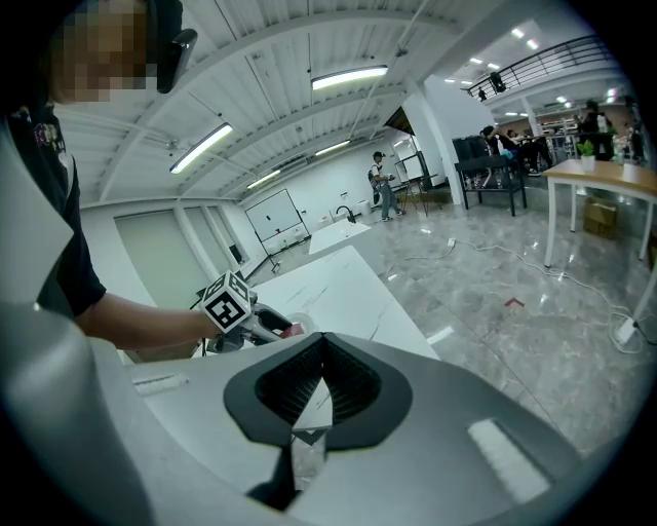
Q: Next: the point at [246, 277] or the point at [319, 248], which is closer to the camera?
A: point at [319, 248]
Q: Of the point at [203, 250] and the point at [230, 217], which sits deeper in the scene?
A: point at [230, 217]
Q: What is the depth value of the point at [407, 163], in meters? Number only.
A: 2.66
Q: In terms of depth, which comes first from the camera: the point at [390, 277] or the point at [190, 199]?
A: point at [390, 277]
